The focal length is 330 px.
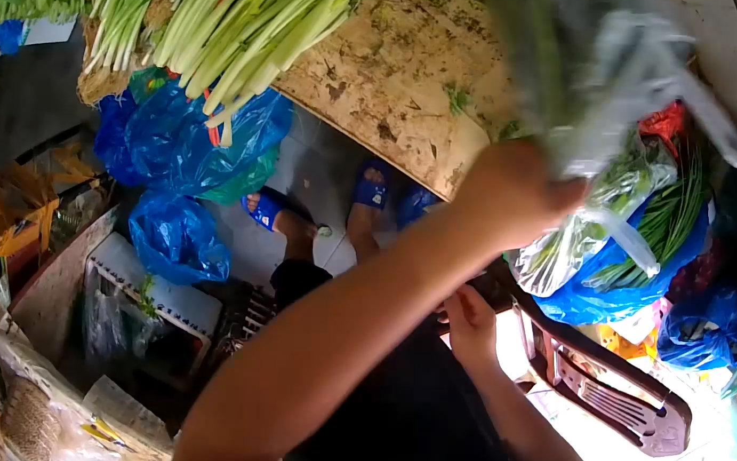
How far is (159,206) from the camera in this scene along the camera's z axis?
0.786 meters

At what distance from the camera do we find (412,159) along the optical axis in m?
0.529

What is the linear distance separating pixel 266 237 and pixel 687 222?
122.1cm

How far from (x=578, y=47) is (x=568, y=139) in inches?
3.21

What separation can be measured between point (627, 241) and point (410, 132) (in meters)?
0.379

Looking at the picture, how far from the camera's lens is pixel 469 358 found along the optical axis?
16.32 inches

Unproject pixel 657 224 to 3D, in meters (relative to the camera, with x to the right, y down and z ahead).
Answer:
(0.629, -0.023, 0.515)

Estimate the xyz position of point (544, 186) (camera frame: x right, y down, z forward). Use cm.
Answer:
(13.4, -3.6, 22.5)

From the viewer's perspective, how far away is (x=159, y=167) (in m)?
0.766

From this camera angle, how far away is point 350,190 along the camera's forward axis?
1084 millimetres

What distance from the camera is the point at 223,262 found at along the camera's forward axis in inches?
39.68

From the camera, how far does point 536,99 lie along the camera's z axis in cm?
24.3

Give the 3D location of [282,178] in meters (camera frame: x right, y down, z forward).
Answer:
(-0.281, -0.169, 1.032)

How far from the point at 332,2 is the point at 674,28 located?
392 mm

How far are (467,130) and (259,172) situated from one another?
554mm

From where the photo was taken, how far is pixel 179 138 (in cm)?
59.8

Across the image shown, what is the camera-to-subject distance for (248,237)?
1103 millimetres
